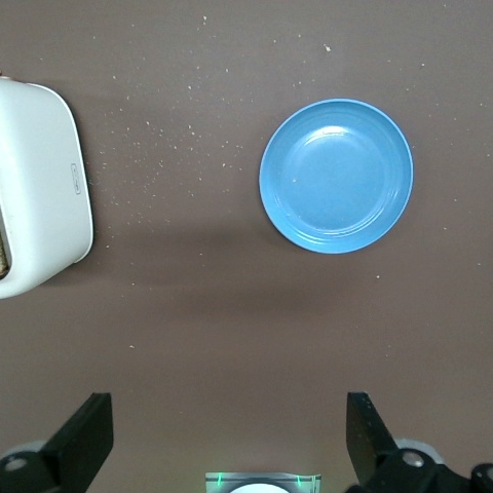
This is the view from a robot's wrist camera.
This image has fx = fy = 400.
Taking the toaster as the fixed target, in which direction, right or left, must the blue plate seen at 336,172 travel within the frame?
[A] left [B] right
A
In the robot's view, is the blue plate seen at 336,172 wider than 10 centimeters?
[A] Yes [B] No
A
